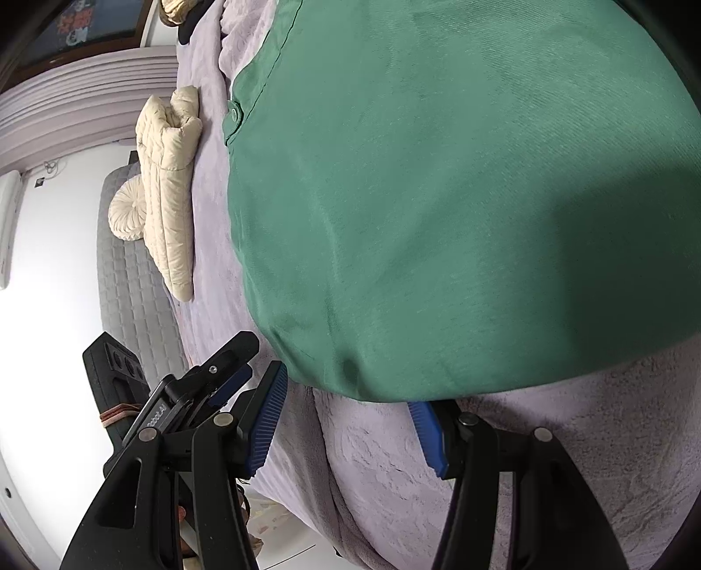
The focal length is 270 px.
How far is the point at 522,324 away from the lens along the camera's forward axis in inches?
2.56

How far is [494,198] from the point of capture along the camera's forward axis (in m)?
0.064

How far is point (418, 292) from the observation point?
9.2 cm

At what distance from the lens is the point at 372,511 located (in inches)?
6.31

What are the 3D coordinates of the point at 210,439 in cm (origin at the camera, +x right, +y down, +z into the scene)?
(-4.0, 4.2, 6.7)

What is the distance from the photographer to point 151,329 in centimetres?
102.8

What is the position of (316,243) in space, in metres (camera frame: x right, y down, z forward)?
(-0.014, -0.029, 0.136)

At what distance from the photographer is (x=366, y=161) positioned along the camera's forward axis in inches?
3.89

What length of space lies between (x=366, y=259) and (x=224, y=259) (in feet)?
0.769

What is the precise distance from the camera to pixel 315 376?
16.1cm

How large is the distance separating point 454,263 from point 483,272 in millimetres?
10

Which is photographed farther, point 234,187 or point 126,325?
point 126,325

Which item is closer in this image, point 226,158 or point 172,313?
point 226,158

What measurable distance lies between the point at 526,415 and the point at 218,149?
14.42 inches

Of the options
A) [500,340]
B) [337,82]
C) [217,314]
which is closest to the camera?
[500,340]

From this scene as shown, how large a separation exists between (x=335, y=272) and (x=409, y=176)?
58 millimetres

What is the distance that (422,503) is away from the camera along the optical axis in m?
0.115
